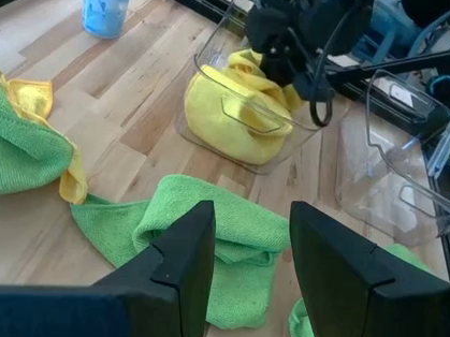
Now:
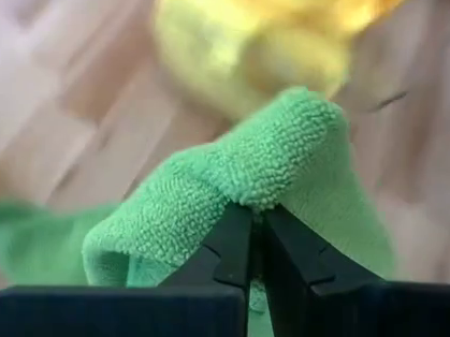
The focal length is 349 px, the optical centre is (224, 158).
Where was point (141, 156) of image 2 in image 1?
[176, 174]
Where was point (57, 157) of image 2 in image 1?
[126, 171]
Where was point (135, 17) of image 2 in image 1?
[161, 98]
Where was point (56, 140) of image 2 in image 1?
[124, 162]
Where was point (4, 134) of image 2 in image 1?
[92, 157]
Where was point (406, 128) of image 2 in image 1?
[327, 167]
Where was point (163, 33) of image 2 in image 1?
[195, 100]
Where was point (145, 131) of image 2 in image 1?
[176, 160]
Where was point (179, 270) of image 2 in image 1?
on the gripper
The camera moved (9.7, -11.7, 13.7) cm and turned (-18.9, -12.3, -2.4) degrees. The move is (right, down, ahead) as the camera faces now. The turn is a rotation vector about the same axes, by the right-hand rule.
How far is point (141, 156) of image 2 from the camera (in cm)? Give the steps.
Same point in image 1: (176, 174)
Lens distortion: small
Corrected for the turn = (176, 174) rotated by (18.9, 12.3, 2.4) degrees = (253, 55)
Shift in x = 253 - 141 = 112 px
Pixels from centre = 253 - 224 = 29 px
Depth = (focal length · move right - pixels from centre · move ahead) / shift = (349 · 9.7 - 29 · 13.7) / 112 = (3385.3 - 397.3) / 112 = 2988 / 112 = 26.7 cm
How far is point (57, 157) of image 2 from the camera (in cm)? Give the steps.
Same point in image 1: (126, 171)
Lens distortion: small
Corrected for the turn = (126, 171) rotated by (18.9, 12.3, 2.4) degrees = (203, 51)
Shift in x = 203 - 57 = 146 px
Pixels from centre = 203 - 224 = -21 px
Depth = (focal length · move right - pixels from centre · move ahead) / shift = (349 · 9.7 - (-21) · 13.7) / 146 = (3385.3 - (-287.7)) / 146 = 3673 / 146 = 25.2 cm
